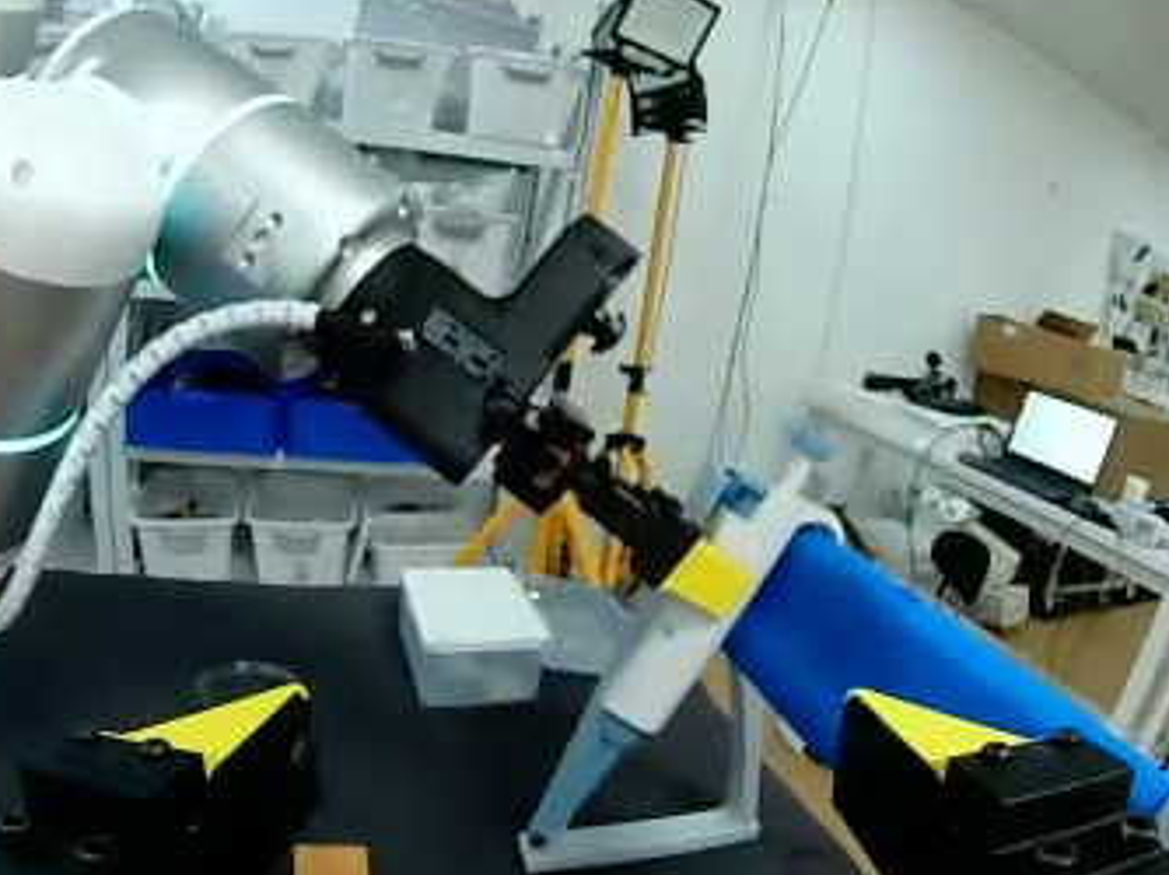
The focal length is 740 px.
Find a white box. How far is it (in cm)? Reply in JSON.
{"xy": [470, 638], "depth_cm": 56.1}
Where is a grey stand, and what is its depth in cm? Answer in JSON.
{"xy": [638, 831], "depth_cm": 43.8}
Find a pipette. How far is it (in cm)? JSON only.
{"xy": [645, 677], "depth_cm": 30.5}
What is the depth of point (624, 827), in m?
0.440
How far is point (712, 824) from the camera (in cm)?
45.1
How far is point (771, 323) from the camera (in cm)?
272.5
